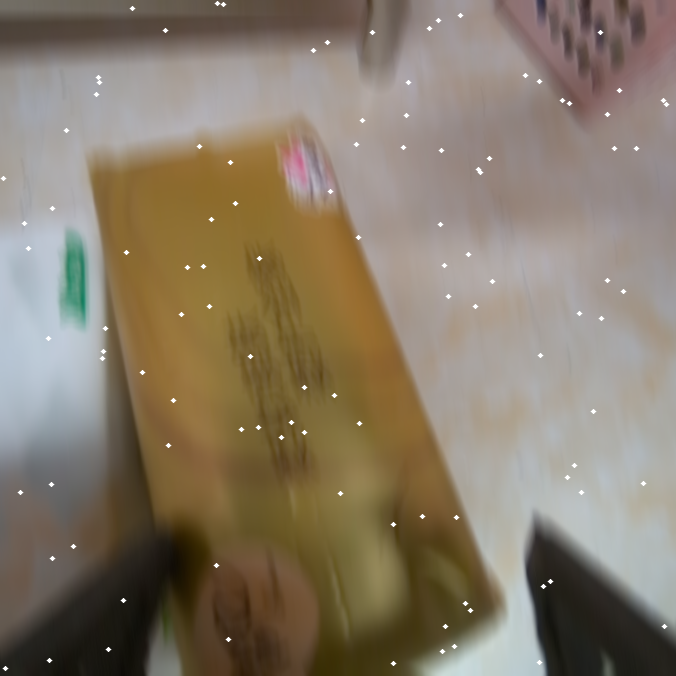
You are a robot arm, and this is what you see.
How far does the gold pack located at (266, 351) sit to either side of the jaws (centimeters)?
2.1 centimetres to the left to line up with the gold pack located at (266, 351).
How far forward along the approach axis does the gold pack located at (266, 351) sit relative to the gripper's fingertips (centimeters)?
Still 2.6 centimetres.
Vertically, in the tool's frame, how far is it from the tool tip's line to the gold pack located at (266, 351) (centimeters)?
It's 3.9 centimetres up.
